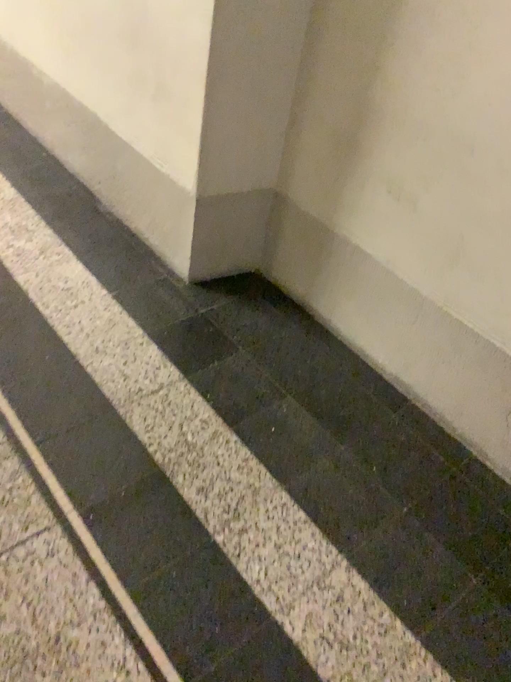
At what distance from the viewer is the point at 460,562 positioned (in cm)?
123

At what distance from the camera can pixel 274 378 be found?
5.10 ft

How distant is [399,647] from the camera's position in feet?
3.52

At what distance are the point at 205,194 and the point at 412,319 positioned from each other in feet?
2.22

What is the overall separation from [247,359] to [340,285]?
35 centimetres

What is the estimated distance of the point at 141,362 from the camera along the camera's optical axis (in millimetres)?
1520

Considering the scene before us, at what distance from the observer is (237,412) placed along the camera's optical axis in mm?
1447

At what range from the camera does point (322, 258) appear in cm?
167

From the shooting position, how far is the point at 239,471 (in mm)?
1318

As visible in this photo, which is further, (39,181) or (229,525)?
(39,181)

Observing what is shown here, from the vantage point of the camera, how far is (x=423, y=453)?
1.44 m

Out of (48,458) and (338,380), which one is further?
(338,380)

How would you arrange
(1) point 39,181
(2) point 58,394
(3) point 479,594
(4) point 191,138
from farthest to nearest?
1. (1) point 39,181
2. (4) point 191,138
3. (2) point 58,394
4. (3) point 479,594

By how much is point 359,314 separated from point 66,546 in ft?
3.18

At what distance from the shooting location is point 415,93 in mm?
1258

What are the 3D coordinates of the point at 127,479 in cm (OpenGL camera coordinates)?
(-28, -32, -125)

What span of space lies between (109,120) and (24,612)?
147 cm

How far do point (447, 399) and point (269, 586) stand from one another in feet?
2.22

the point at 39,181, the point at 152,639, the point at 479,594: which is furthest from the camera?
the point at 39,181

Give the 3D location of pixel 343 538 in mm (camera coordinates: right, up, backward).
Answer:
(194, -445, -1233)

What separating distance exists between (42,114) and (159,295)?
108 centimetres

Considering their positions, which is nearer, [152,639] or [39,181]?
[152,639]

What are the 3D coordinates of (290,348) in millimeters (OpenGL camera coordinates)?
(104, -44, -1647)
